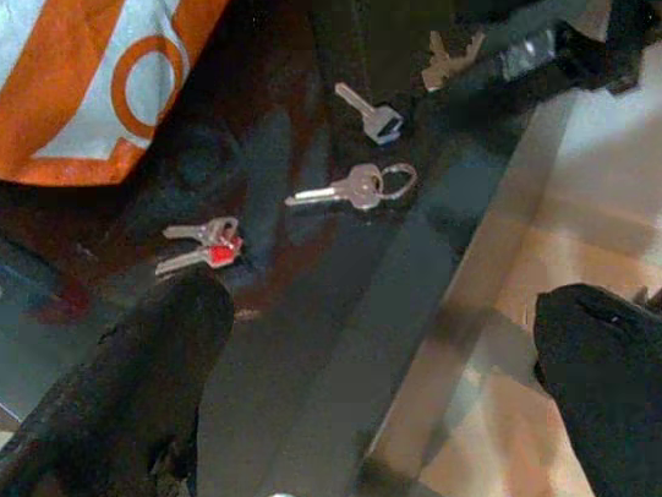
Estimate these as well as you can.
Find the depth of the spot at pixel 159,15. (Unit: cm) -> 28.9 cm
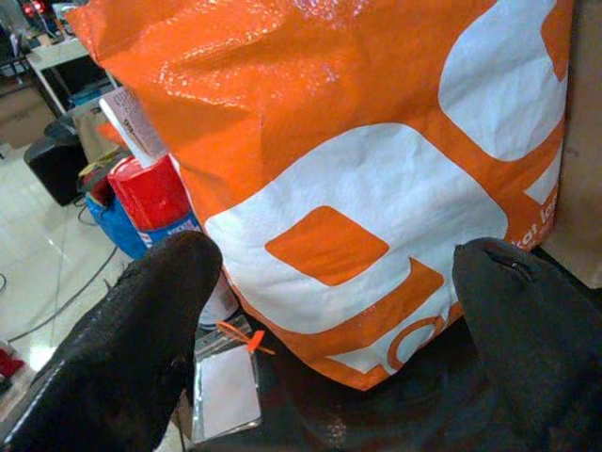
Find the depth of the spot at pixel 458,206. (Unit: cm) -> 25.8 cm
